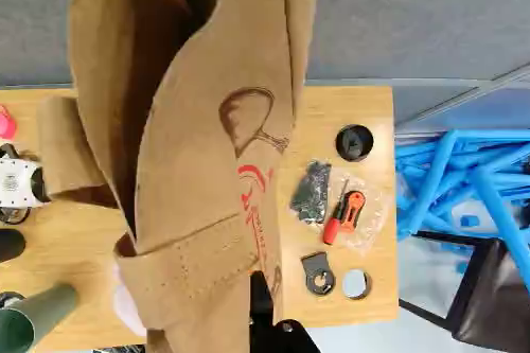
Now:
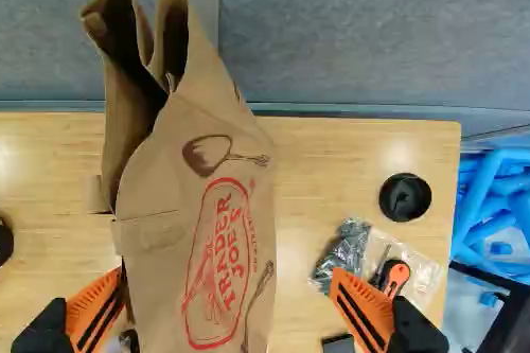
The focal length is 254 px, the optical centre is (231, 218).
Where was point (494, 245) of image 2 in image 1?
[463, 219]
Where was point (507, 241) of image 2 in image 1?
[473, 213]
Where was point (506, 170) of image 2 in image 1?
[461, 147]
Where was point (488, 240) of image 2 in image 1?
[455, 212]
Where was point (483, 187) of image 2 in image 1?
[442, 162]
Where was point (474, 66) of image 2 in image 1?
[383, 36]
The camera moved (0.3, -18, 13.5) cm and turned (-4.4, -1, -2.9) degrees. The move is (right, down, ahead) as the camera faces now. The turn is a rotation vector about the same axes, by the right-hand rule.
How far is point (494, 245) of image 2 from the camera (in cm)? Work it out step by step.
Match in image 1: (463, 219)
Lens distortion: too large to triangulate
Depth ≈ 125.7 cm
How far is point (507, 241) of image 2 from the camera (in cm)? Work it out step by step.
Match in image 1: (473, 213)
Lens distortion: too large to triangulate
Depth ≈ 125.6 cm
